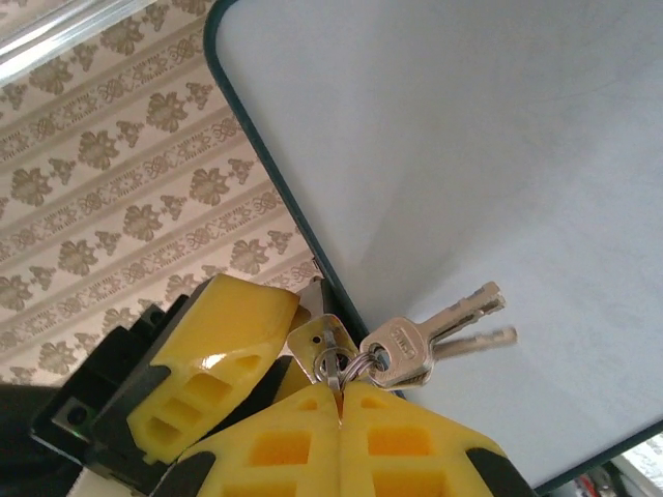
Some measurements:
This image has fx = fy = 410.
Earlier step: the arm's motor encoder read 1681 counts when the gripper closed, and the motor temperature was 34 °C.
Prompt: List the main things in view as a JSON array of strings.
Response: ["gripper fingers", "keys", "metal rings", "pale board with a dark green edge", "floral patterned wallpaper"]

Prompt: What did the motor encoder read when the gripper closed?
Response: The motor encoder read 1681 counts when the gripper closed.

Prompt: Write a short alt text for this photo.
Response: Gripper holding a bunch of keys

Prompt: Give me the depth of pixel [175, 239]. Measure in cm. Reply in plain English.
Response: Pixel [175, 239] is at a depth of 71.4cm.

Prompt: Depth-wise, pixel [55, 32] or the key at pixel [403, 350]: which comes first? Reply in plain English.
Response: Of the key at pixel [403, 350] and pixel [55, 32], the one nearer the lens is the key at pixel [403, 350].

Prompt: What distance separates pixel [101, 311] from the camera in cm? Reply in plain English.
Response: Pixel [101, 311] sits 72.5cm from the camera.

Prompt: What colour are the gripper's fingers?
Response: The gripper's fingers are yellow.

